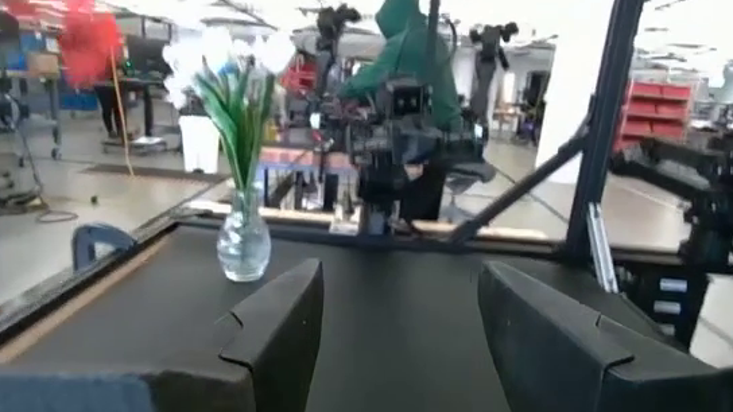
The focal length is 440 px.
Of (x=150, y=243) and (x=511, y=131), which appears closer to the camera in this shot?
(x=150, y=243)

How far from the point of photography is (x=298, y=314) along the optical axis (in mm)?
77

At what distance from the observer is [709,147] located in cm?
76.6

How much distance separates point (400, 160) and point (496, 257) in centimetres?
29.3

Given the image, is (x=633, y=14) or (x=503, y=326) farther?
(x=633, y=14)

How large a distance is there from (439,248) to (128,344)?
0.50 meters

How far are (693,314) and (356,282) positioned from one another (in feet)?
2.03

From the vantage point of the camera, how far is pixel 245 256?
23.77 inches

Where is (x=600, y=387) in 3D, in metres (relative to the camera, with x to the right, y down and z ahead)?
(0.032, 0.025, 0.060)

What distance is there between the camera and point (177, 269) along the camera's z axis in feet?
2.07

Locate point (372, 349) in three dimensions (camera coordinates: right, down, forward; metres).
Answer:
(0.006, 0.155, 0.473)

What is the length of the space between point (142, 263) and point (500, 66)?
149.0cm

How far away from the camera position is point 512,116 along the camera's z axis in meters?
4.66

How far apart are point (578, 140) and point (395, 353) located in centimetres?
49.7

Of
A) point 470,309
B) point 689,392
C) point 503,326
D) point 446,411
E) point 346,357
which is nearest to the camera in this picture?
point 689,392

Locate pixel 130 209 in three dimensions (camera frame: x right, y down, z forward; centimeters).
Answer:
(-195.7, 2.8, 359.4)

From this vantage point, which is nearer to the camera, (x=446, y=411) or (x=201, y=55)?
(x=446, y=411)

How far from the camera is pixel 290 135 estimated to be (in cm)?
204.7

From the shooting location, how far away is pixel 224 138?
550 millimetres

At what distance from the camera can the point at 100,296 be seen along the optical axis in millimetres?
541

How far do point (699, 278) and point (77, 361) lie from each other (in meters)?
0.93

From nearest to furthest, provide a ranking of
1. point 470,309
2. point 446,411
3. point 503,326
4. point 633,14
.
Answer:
point 503,326, point 446,411, point 470,309, point 633,14

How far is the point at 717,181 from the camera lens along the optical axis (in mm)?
731
